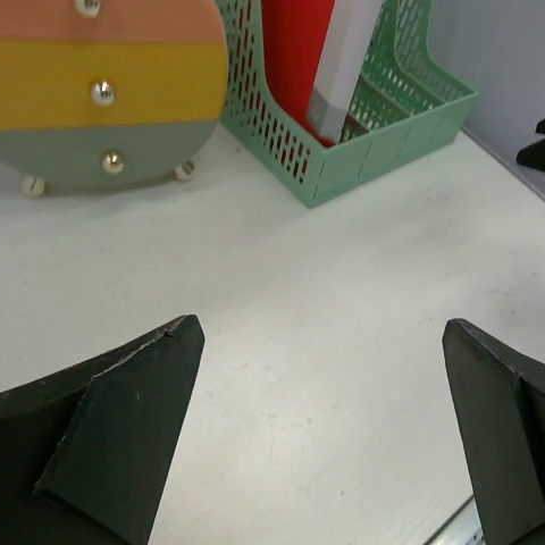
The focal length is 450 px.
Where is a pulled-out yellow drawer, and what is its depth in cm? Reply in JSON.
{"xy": [39, 84], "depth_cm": 36.3}
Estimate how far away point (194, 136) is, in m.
0.468
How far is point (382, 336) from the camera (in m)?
0.469
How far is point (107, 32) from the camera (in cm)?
35.4
